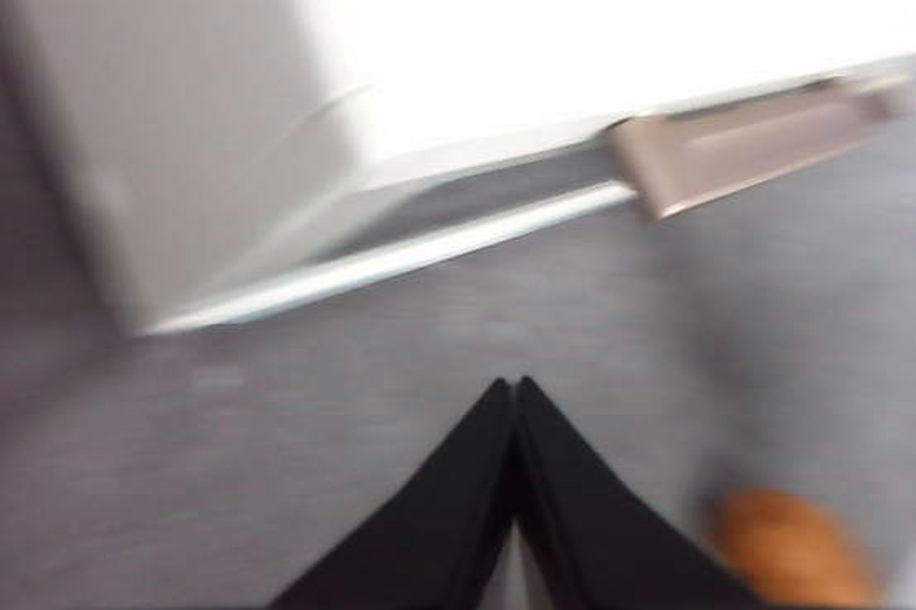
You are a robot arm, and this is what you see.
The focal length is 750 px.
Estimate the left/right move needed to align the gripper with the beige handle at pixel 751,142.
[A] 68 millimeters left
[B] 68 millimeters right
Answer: [B] 68 millimeters right
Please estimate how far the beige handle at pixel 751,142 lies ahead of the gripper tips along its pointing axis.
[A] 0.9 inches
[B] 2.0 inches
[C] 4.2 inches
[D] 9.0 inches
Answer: [C] 4.2 inches
